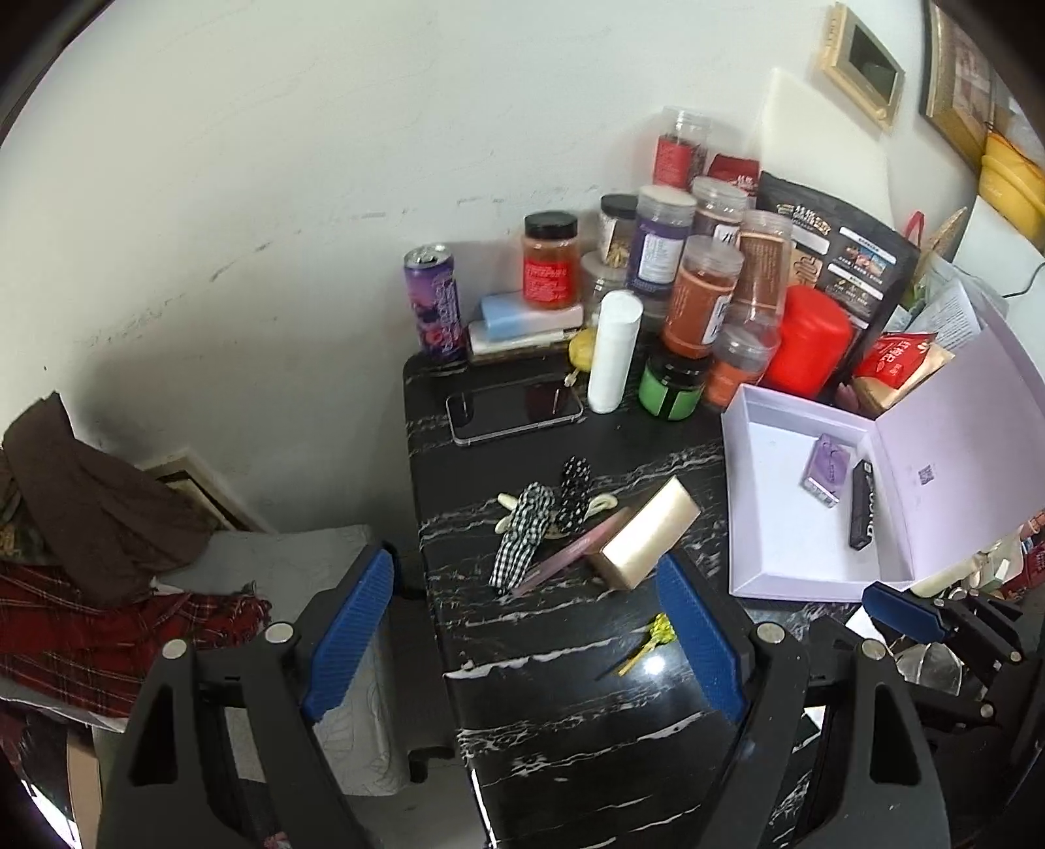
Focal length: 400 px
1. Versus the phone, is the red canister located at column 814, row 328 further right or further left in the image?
Right
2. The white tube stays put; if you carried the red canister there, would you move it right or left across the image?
Left
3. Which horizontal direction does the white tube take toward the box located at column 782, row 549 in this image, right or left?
Right
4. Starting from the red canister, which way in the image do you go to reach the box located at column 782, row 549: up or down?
Down
